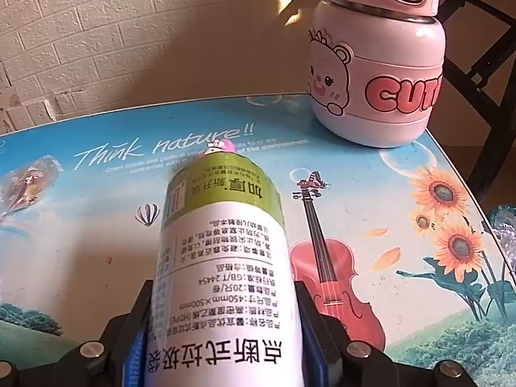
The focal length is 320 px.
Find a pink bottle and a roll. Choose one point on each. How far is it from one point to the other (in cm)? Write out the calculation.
Pink bottle: pixel (376, 63), depth ≈ 17.2 cm
Roll: pixel (223, 295), depth ≈ 8.3 cm
Difference across the image ≈ 14.7 cm
Depth difference = 17.2 − 8.3 = 8.9 cm
Straight-line distance = √(difference across the image² + depth difference²) = √(14.7² + 8.9²) = 17.2 cm
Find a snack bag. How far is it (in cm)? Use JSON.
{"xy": [23, 185], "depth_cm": 21.8}
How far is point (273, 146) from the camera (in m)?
0.238
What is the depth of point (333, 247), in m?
0.169
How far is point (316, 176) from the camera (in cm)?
21.0
